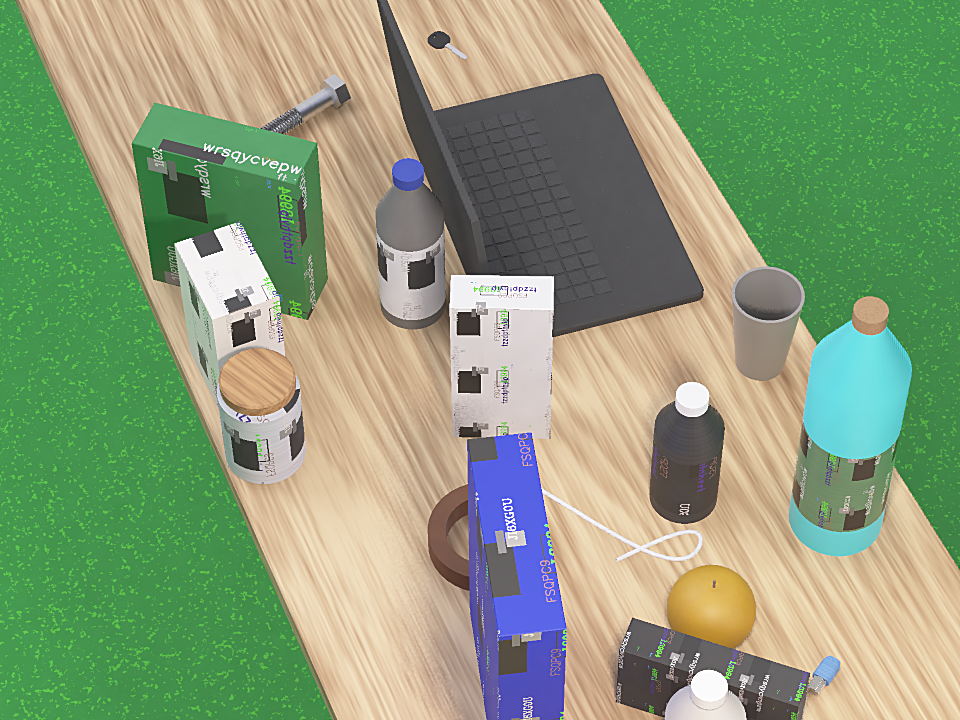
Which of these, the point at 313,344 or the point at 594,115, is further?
the point at 594,115

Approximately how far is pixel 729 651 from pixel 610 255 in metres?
0.530

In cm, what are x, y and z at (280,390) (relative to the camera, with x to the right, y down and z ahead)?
(-18.4, 2.8, 247.8)

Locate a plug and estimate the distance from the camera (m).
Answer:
(823, 675), 2.416 m

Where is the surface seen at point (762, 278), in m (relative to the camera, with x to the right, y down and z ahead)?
(0.273, -0.079, 2.599)

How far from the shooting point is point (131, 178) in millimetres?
2805

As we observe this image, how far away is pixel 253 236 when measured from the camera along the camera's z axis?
260.9 centimetres

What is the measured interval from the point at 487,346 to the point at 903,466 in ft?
4.319

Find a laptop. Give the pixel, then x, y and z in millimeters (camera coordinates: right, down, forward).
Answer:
[548, 194], at (71, -171, 2771)

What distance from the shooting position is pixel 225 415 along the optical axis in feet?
8.181

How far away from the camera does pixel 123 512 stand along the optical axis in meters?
3.619

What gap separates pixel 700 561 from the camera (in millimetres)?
2506

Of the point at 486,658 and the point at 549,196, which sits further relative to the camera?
the point at 549,196

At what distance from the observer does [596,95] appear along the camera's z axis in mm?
2858

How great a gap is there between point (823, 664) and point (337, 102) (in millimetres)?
834

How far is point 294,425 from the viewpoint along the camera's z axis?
2.513 meters

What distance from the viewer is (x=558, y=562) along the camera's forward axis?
8.224 feet

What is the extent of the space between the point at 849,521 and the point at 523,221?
50.2 centimetres
